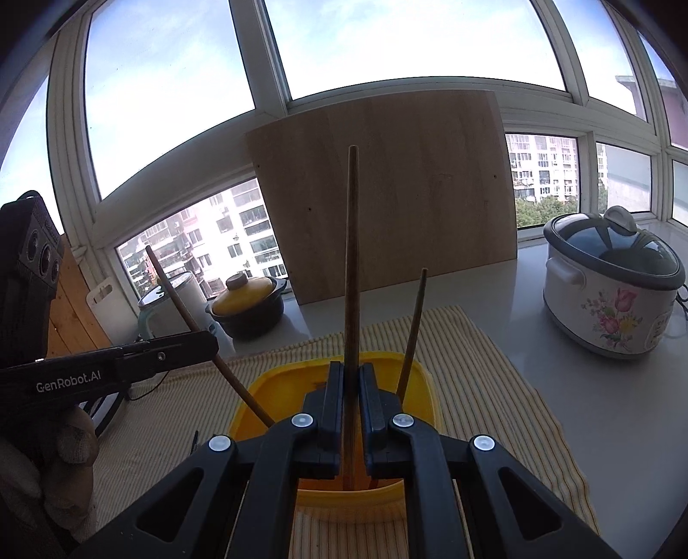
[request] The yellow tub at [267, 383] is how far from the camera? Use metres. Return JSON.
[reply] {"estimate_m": 0.207}
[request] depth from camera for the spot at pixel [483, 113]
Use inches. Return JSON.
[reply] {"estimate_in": 16.0}
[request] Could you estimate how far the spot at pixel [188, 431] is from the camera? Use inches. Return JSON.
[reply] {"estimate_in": 12.9}
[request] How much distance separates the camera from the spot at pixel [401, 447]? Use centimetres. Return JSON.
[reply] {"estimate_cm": 7.1}
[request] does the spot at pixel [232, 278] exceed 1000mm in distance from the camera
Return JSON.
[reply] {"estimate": false}
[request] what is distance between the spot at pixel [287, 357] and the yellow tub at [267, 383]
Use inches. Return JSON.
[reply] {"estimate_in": 9.3}
